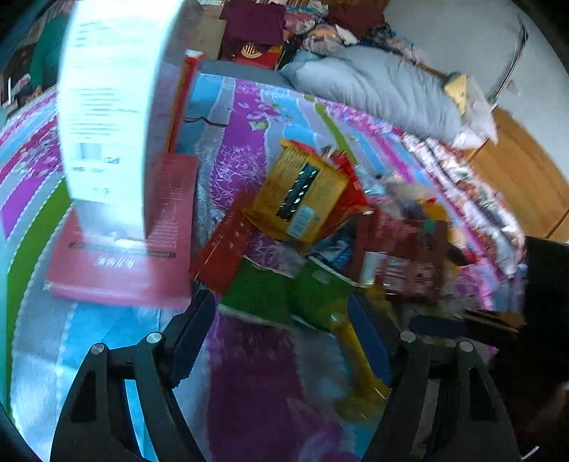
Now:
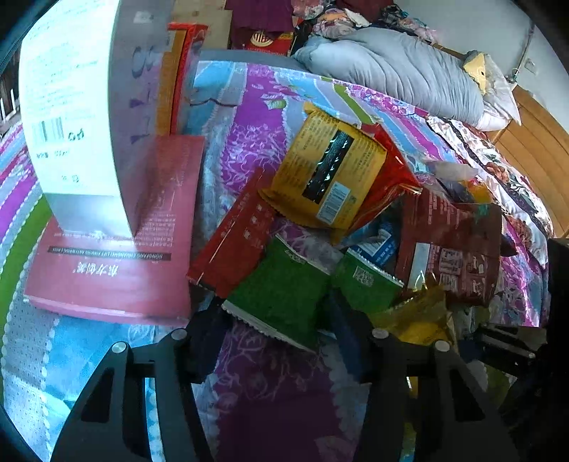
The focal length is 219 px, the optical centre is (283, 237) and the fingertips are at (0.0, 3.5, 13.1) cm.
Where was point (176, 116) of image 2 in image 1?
[175, 137]
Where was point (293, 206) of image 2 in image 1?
[268, 223]
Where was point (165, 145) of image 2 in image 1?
[166, 164]
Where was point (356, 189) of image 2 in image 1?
[320, 210]
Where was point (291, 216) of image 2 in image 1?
[266, 231]
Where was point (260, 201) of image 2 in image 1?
[242, 219]
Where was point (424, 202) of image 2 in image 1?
[374, 219]
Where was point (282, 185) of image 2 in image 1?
[261, 206]
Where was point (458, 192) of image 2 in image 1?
[412, 210]
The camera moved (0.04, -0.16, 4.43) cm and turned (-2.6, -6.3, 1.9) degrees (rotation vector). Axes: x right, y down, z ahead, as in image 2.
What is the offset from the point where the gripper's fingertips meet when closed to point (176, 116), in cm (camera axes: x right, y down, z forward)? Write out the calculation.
Same point in image 1: (175, 137)
Lens distortion: large, but it mostly cancels out here
Without the rotation = (175, 137) rotated by (2.6, 6.3, -1.9) degrees = (198, 133)
Disparity in x = 198 - 176 = 22 px
Pixels from centre = 198 - 283 = -85 px
Depth = (focal length * move right - pixels from centre * move ahead) / disparity = (219 * 0.04 - (-85) * 4.43) / 22 = (8.76 - (-376.55)) / 22 = 385.31 / 22 = 17.5 cm
Right of the camera ≈ -10.7 cm
Down from the camera ≈ -12.1 cm
Offset = (right, down, depth) - fingertips = (-10.7, -12.1, 17.5) - (0.0, 3.5, 13.1) = (-10.7, -15.6, 4.4) cm
If I closed now, would that point be between the fingertips? no
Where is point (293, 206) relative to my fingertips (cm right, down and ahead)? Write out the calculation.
Same point in image 1: (268, 223)
Lens distortion: small
Without the rotation = (268, 223) rotated by (2.6, 6.3, -1.9) degrees = (291, 213)
Disparity in y = 213 - 206 = 7 px, too small to triangulate
Depth by eye ≈ 15.8 cm
Right of the camera = (x - centre x) * depth / focal length = (293 - 283) * 15.8 / 219 = 0.7 cm
Down from the camera = (y - centre y) * depth / focal length = (206 - 237) * 15.8 / 219 = -2.2 cm
Offset = (right, down, depth) - fingertips = (0.7, -2.2, 15.8) - (0.0, 3.5, 13.1) = (0.7, -5.7, 2.7) cm
If I closed now, would that point be between the fingertips? no
